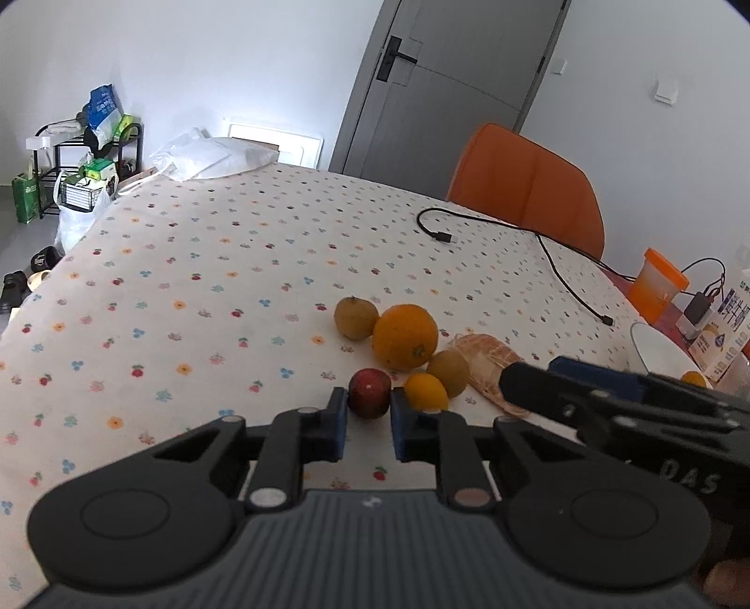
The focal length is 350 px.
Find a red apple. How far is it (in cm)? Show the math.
Location: (369, 391)
Edges: (369, 368), (369, 419)
Size in pixels = 419 - 368 = 51 px
Real size ≈ 2.3 cm
Distance = focal length * real size / size in pixels = 350 * 2.3 / 51 = 15.8 cm
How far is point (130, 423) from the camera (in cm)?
12.7
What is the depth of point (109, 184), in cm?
110.6
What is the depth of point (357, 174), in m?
1.65
